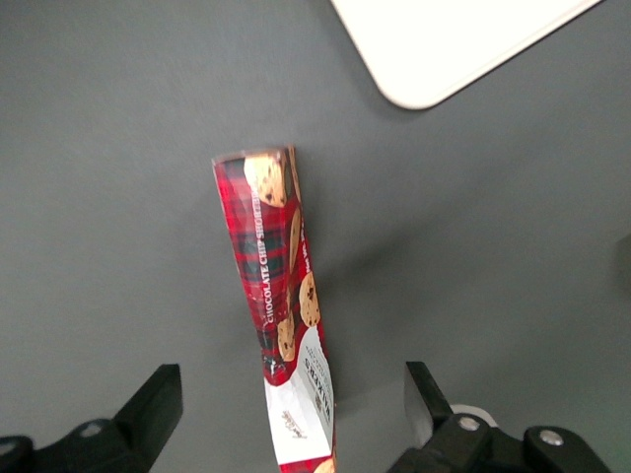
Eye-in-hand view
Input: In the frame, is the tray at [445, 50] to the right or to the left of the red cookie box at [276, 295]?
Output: right
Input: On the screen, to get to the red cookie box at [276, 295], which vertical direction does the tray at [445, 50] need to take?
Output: down
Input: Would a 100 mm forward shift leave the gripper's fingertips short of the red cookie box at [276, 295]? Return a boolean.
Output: false
